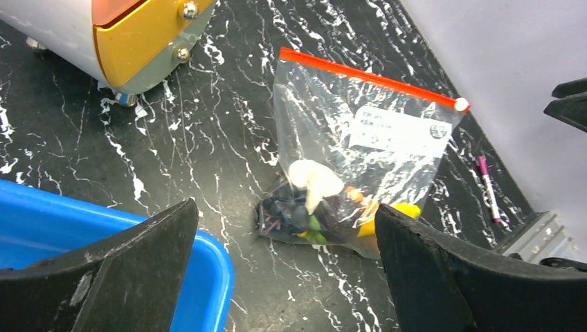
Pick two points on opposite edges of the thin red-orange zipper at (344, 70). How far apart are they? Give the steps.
True size ≈ 23.9 cm
Opposite edges: (280, 52), (454, 102)
Size in the image = sqrt((454 - 280)^2 + (102 - 52)^2) = 181 px
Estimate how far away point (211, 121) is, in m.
0.45
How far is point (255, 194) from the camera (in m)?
0.43
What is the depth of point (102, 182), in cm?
36.3
